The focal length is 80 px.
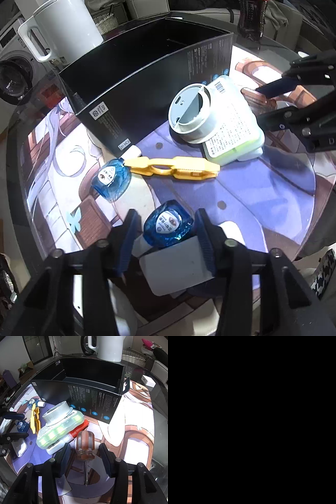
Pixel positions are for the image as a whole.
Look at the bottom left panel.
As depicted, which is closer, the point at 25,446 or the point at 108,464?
the point at 108,464

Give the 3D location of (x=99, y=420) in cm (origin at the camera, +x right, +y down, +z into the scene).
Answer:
(3.0, 0.1, 14.9)

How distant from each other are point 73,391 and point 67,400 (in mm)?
33

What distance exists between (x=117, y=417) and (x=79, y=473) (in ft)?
0.412

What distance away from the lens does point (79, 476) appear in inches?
4.05

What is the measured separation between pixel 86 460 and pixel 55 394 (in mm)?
119

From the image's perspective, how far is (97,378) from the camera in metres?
0.192

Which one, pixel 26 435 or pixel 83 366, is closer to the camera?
pixel 26 435

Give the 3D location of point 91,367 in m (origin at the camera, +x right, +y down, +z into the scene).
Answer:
(0.018, -0.134, 0.170)

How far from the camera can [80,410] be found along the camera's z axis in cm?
14.7

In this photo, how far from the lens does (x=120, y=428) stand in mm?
139

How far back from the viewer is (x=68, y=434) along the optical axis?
113 millimetres

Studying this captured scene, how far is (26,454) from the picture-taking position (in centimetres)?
12.2

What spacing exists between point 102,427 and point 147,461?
11.8cm

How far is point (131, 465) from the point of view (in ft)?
0.203

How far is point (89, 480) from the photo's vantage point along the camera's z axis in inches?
3.89

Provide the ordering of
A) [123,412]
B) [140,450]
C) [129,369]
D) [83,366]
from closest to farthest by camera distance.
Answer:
[140,450] < [123,412] < [83,366] < [129,369]

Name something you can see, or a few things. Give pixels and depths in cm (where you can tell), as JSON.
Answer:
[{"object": "screwdriver", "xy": [85, 441], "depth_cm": 10.6}, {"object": "black box", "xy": [91, 400], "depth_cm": 10.9}, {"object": "flat case", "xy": [60, 430], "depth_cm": 10.4}, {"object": "round glass table", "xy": [165, 418]}, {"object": "wicker basket", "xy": [133, 356]}, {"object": "pale cushioned seat", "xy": [161, 370]}]
